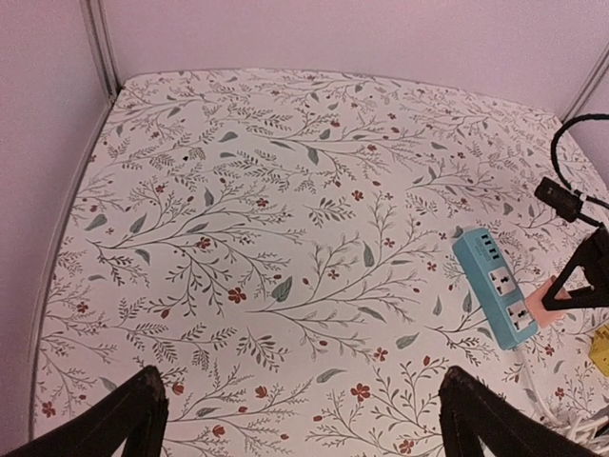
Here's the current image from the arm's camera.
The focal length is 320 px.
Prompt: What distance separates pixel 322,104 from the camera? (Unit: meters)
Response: Depth: 0.541 m.

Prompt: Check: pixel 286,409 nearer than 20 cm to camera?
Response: no

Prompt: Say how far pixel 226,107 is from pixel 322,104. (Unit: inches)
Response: Around 6.5 in.

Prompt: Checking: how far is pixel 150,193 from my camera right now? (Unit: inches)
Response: About 15.5 in from the camera.

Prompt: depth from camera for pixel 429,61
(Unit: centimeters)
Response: Roughly 59.9 cm from the viewpoint.

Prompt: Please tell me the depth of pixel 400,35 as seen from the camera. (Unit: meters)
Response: 0.548 m or so.

